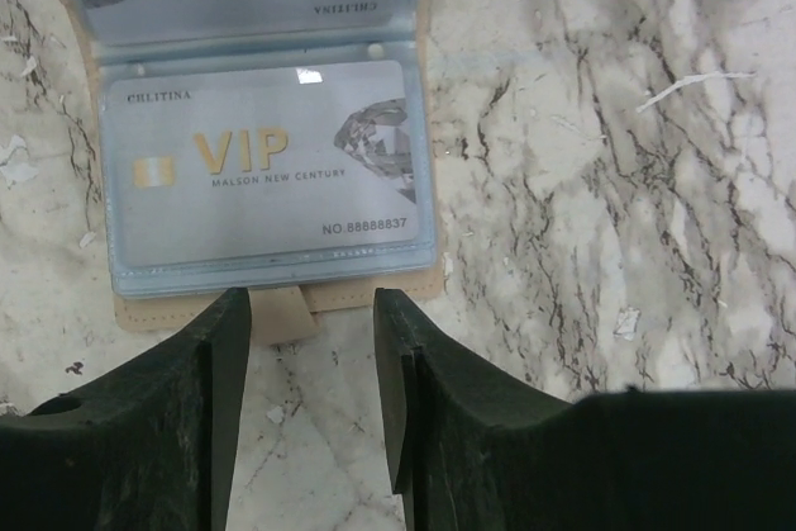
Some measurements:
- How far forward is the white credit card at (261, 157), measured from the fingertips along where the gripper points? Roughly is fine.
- I'd say 4 cm.
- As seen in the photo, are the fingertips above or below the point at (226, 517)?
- The fingertips appear above the point at (226, 517) in the photo.
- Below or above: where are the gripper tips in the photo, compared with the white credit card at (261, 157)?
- The gripper tips appear below the white credit card at (261, 157) in the photo.
